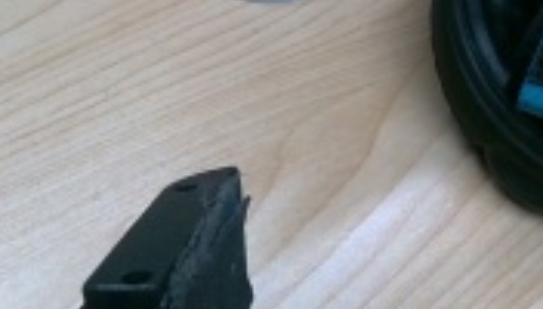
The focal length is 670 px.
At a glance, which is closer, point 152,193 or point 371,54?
point 152,193

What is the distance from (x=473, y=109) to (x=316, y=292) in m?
0.066

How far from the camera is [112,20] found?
0.769 ft

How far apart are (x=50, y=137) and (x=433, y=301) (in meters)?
0.118

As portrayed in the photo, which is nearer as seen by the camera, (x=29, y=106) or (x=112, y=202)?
(x=112, y=202)

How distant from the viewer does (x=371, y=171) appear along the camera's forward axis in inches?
7.84

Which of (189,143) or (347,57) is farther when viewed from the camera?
(347,57)

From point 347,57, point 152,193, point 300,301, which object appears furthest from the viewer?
point 347,57

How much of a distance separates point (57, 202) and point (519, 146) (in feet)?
0.415

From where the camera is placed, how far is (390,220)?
189 millimetres

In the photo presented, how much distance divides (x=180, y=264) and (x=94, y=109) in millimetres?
138

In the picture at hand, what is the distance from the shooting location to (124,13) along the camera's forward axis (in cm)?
23.7

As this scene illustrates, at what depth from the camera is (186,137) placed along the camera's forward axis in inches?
8.11

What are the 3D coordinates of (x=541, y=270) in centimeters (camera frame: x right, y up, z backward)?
(7.6, -3.2, -17.9)

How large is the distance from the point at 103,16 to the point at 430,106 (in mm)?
110

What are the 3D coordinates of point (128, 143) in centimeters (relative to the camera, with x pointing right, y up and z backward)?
(-4.0, 0.2, -20.5)

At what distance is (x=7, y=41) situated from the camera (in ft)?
0.747

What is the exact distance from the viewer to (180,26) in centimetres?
23.4

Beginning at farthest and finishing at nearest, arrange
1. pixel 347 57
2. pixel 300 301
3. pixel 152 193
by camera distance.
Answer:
pixel 347 57 > pixel 152 193 > pixel 300 301

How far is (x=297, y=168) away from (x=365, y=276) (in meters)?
0.040

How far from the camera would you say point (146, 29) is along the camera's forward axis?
0.232 meters

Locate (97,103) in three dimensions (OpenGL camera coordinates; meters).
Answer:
(-0.051, 0.014, -0.213)

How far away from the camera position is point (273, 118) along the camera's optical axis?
211mm
